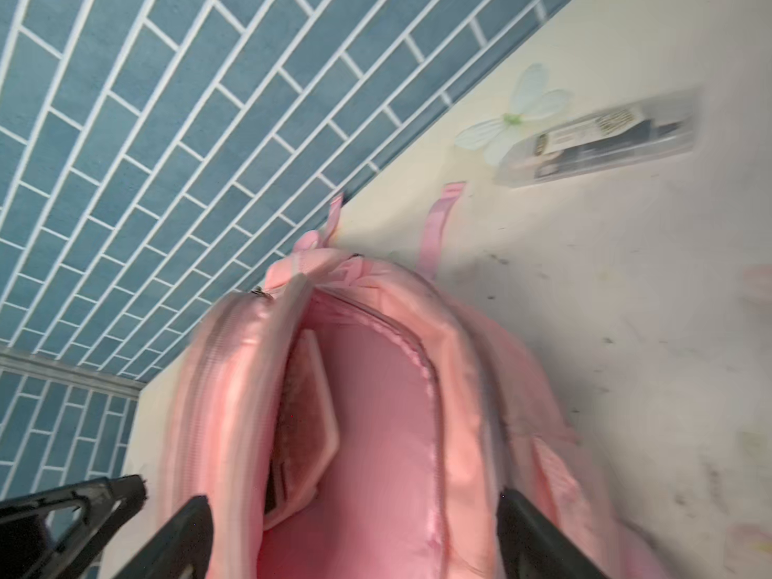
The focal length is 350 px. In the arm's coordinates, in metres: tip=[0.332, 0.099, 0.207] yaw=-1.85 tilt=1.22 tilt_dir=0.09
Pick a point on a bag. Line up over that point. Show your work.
Bag: pixel (453, 427)
Spot straight below the gripper: (572, 540)
Error right in the picture ≈ -0.019 m
Error up in the picture ≈ 0.047 m
Picture right, in the arm's axes = (cos(yaw), sin(yaw)) = (cos(-1.85), sin(-1.85)) = (-0.276, -0.961)
Picture up, in the arm's axes = (-sin(yaw), cos(yaw)) = (0.961, -0.276)
Move = error right * picture right + error up * picture up = -0.019 * (-0.276, -0.961) + 0.047 * (0.961, -0.276) = (0.050, 0.005) m
New position = tip + move = (0.332, 0.099) + (0.050, 0.005) = (0.382, 0.104) m
Distance to move = sqrt(0.050^2 + 0.005^2) = 0.050 m
Lined up before the move (within 0.02 m)? 0.050 >= 0.02, so no
